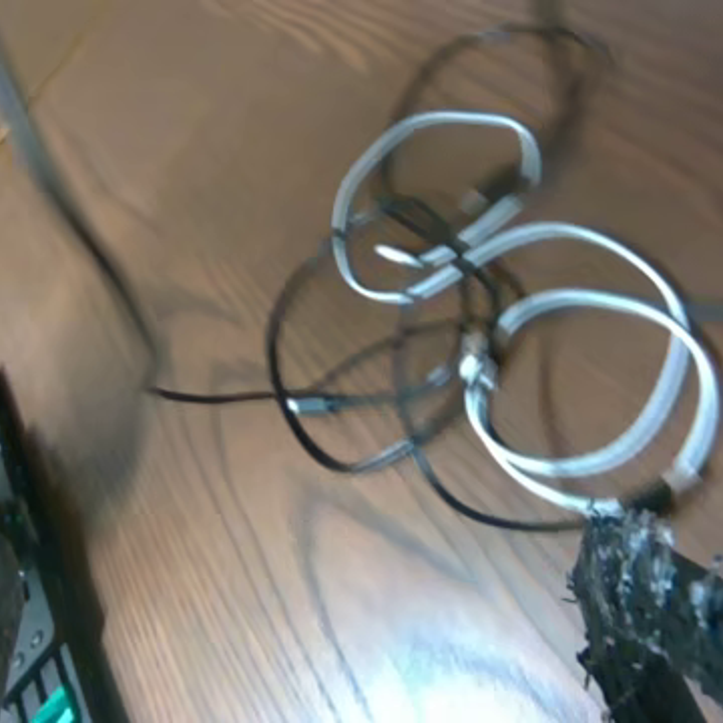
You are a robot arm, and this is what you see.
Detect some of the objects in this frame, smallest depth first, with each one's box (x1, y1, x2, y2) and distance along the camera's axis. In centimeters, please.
thin black cable: [374, 0, 613, 205]; 34.1 cm
thin black cable: [149, 319, 458, 412]; 36.5 cm

